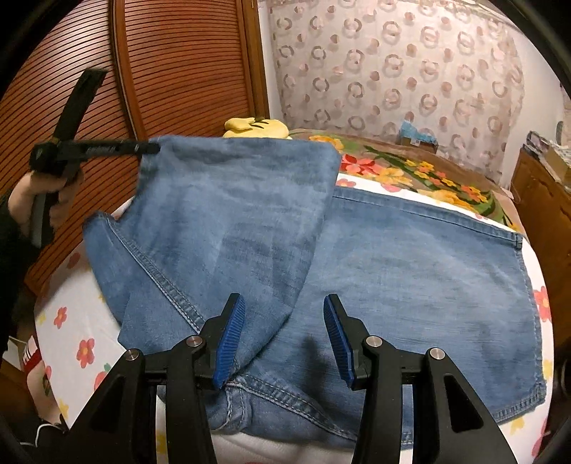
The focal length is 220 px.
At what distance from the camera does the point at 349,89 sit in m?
1.44

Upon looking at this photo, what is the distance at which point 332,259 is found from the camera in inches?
6.96

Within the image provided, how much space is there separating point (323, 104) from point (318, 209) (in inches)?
75.40

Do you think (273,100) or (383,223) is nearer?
(383,223)

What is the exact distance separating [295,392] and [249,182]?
17.6 centimetres

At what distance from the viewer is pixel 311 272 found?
17.0 centimetres

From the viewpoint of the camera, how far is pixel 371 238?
0.19 meters

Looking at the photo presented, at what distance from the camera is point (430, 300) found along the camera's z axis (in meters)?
0.13

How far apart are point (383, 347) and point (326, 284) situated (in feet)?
0.29

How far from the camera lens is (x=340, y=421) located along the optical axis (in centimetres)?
8.8

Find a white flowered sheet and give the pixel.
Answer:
[75, 321]

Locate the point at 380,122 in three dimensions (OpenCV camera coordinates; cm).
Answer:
(79.0, -100.1, 150.8)

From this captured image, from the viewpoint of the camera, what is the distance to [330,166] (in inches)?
7.87

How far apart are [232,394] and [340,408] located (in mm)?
61

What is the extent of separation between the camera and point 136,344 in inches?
3.69

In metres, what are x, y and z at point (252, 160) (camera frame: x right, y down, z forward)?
(-0.034, -0.086, 0.215)

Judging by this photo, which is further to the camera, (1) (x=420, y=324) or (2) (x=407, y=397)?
(1) (x=420, y=324)

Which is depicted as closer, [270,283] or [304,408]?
[304,408]
